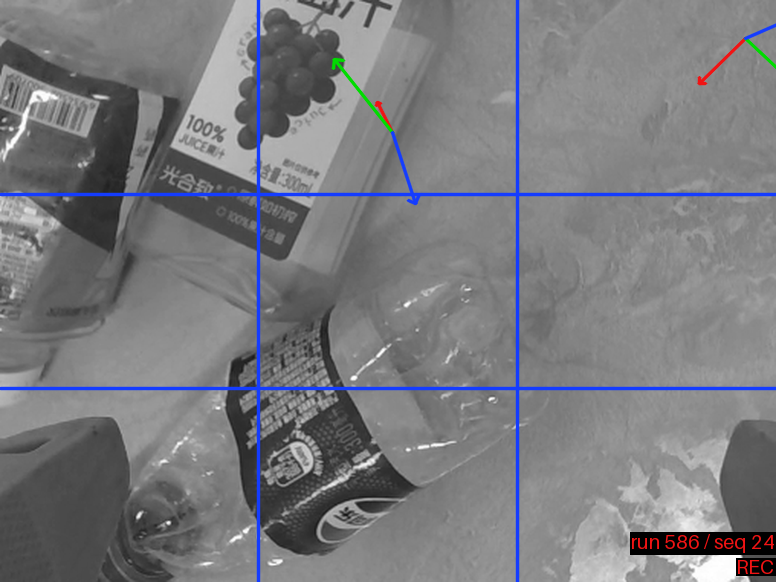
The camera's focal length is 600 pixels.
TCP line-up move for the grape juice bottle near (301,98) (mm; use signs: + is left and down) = +37, -27
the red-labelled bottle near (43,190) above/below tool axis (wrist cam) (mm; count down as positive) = -4
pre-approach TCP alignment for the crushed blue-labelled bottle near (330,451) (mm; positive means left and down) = +25, +50
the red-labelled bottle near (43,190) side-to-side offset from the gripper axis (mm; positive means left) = +113
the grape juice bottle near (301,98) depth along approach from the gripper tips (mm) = 110
